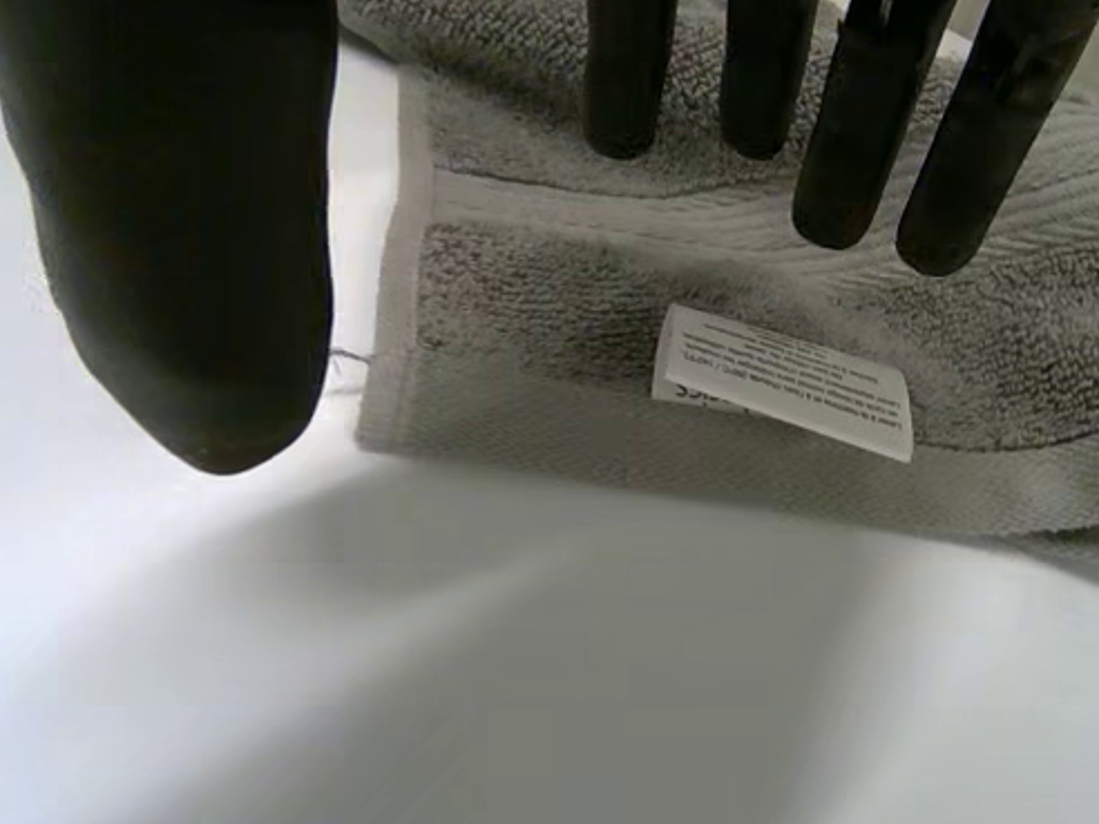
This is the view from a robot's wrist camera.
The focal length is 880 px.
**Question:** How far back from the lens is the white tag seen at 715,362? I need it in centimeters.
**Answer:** 15.3 centimeters

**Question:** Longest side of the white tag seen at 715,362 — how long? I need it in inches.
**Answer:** 1.8 inches

